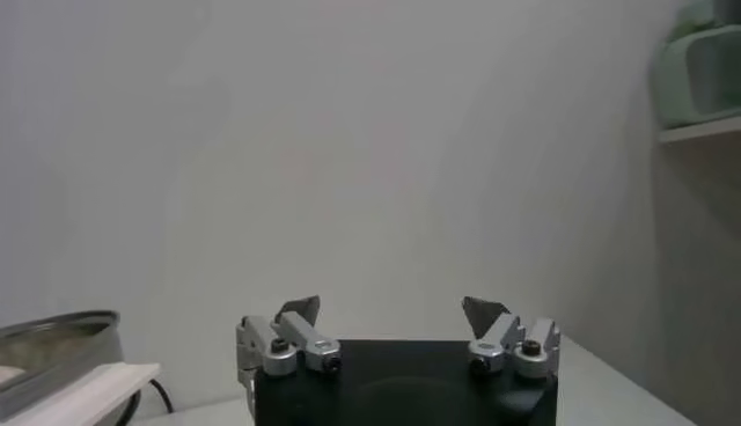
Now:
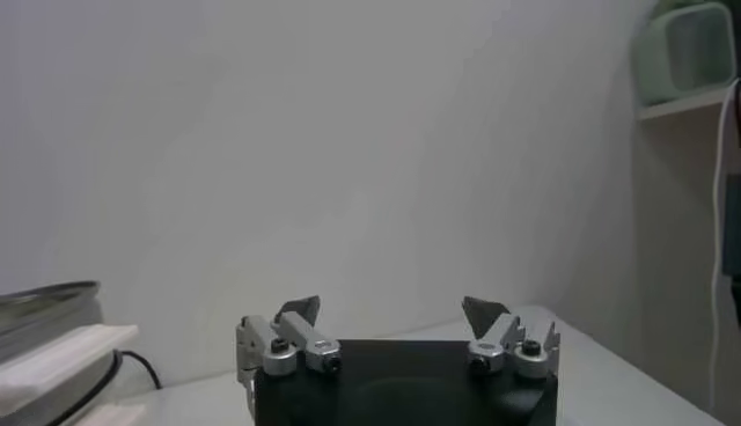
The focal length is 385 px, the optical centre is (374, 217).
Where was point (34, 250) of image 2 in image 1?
[50, 271]
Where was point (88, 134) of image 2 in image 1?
[106, 156]
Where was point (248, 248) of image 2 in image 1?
[263, 270]
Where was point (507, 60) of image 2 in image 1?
[524, 83]
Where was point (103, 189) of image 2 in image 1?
[120, 210]
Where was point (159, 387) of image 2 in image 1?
[171, 411]
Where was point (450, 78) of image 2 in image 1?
[467, 100]
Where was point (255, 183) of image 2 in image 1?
[271, 205]
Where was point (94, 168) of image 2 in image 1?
[111, 189]
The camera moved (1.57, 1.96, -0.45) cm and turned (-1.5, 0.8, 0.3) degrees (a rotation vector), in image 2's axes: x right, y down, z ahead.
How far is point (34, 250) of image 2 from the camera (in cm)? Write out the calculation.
Same point in image 1: (50, 271)
Lens distortion: small
Without the rotation = (50, 271) rotated by (1.5, -0.8, -0.3) degrees = (42, 263)
Parallax in y = 263 − 250 = 13 px
Pixels from centre = 263 − 217 = 46 px
Depth = (focal length × move down − pixels from centre × move ahead) ÷ parallax = (385 × 1.96 − 46 × (-0.45)) ÷ 13 = (754.6 − (-20.7)) ÷ 13 = 775.3 ÷ 13 = 59.6 cm
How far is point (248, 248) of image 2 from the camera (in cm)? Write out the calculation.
Same point in image 1: (263, 270)
Lens distortion: small
Without the rotation = (263, 270) rotated by (1.5, -0.8, -0.3) degrees = (258, 261)
Parallax in y = 261 − 248 = 13 px
Pixels from centre = 261 − 217 = 44 px
Depth = (focal length × move down − pixels from centre × move ahead) ÷ parallax = (385 × 1.96 − 44 × (-0.45)) ÷ 13 = (754.6 − (-19.8)) ÷ 13 = 774.4 ÷ 13 = 59.6 cm
